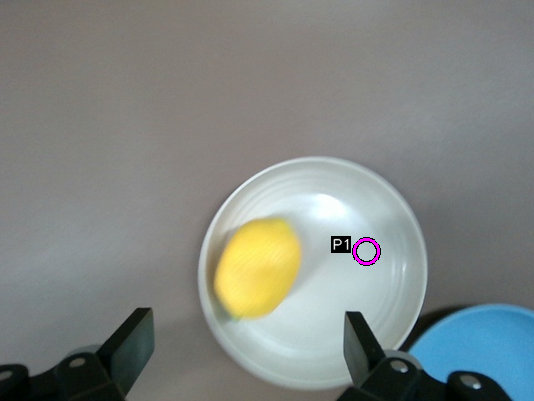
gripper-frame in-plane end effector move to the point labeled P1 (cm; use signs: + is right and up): 10, 1
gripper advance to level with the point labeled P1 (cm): 13
